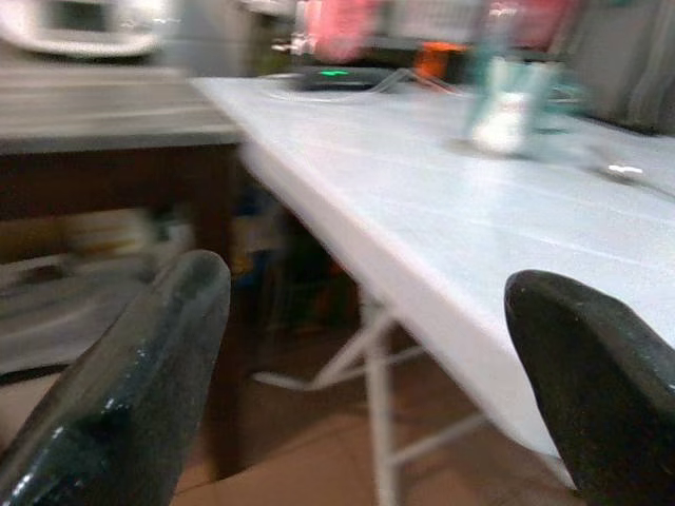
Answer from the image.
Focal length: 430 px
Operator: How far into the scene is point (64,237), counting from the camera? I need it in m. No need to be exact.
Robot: About 0.93 metres.
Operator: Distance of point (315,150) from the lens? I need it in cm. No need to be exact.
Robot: Approximately 47 centimetres.
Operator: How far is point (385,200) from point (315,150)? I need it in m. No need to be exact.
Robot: 0.14 metres
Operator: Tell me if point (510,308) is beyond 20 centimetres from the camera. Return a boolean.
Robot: False
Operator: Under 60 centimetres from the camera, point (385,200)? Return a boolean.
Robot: True
